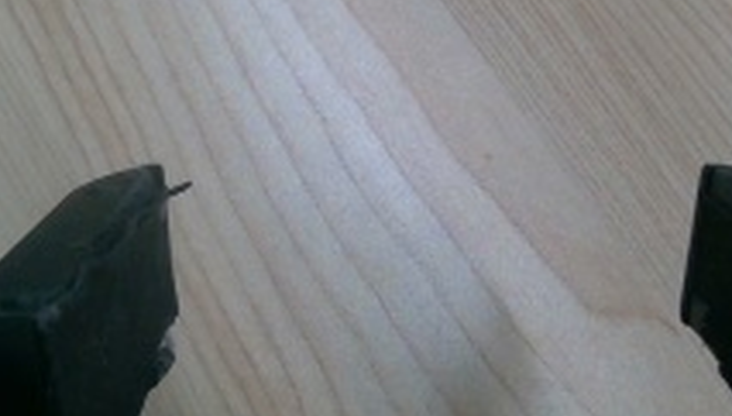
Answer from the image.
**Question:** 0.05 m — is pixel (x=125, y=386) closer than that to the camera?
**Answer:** nope

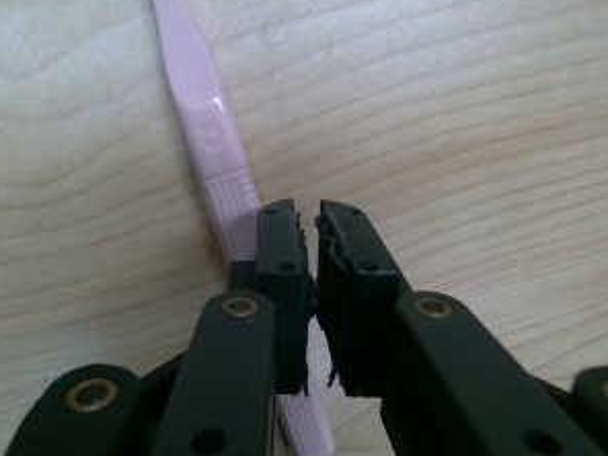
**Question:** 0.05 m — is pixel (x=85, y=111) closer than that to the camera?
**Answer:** nope

